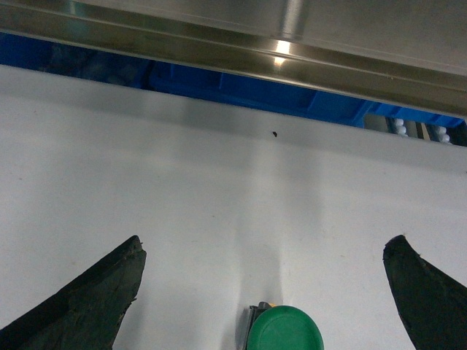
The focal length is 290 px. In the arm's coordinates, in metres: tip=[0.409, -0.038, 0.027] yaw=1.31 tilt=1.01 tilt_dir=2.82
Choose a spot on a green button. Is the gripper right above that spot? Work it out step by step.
Green button: at (284, 329)
Where the gripper would land: (233, 290)
Gap right in the picture ~ 0.019 m
Gap up in the picture ~ -0.026 m
Picture right, in the arm's axes = (cos(yaw), sin(yaw)) = (cos(1.31), sin(1.31)) = (0.258, 0.966)
Picture up, in the arm's axes = (-sin(yaw), cos(yaw)) = (-0.966, 0.258)
Move = gap right * picture right + gap up * picture up = 0.019 * (0.258, 0.966) + (-0.026) * (-0.966, 0.258) = (0.030, 0.012) m
New position = tip + move = (0.409, -0.038) + (0.030, 0.012) = (0.439, -0.026) m
Distance to move = sqrt(0.030**2 + 0.012**2) = 0.032 m
Lined up (within 0.02 m)? 0.032 >= 0.02, so no
